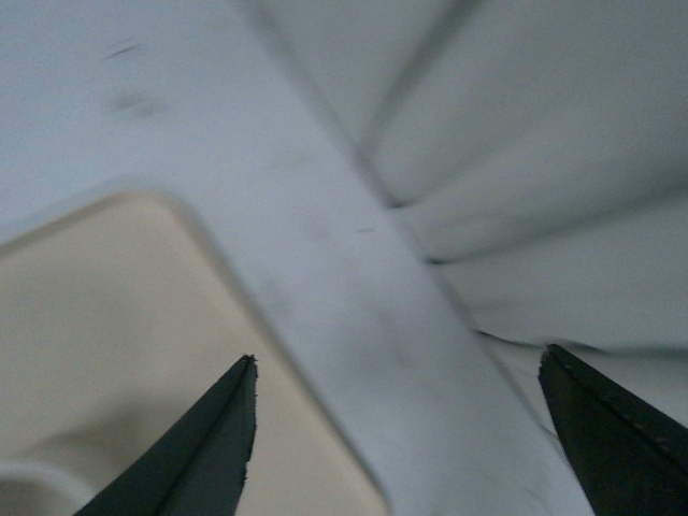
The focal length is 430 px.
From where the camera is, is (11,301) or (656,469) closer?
(656,469)

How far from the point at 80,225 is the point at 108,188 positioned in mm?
28

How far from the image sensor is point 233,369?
9.3cm

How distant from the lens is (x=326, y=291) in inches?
11.31

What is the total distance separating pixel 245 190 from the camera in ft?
0.951

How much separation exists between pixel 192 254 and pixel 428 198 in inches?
6.74

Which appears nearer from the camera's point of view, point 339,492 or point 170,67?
point 339,492

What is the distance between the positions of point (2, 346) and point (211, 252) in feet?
0.408

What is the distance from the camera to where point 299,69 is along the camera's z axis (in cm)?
32.0

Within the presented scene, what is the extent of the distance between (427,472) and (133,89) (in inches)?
12.59

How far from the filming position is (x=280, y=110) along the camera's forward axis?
0.310 m

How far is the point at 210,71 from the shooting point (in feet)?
0.995

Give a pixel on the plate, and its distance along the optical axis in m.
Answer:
[106, 321], 0.251 m

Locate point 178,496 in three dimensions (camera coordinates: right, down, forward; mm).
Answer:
(-25, 35, 63)

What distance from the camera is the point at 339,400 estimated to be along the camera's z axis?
0.274 m

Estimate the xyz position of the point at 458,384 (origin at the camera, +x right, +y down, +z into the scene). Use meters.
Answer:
(0.079, 0.084, 0.295)

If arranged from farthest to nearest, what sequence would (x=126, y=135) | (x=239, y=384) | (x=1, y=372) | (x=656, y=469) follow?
(x=126, y=135) → (x=1, y=372) → (x=239, y=384) → (x=656, y=469)

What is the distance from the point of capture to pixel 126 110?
28.2cm
